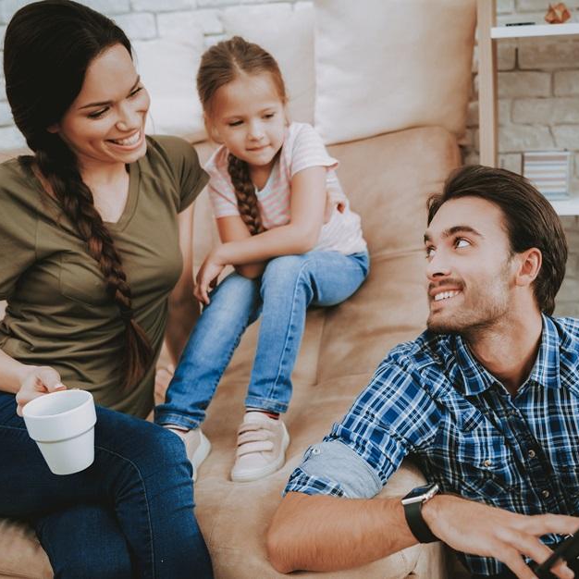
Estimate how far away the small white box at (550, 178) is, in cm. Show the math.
Edge pixels: (522, 173), (571, 173)
True span ~ 12.7 cm
Span in the image = 571 - 522 = 49 px
Focal length ~ 720 px
Distance = focal length * true span / span in the image = 720 * 12.7 / 49 = 186.6 cm
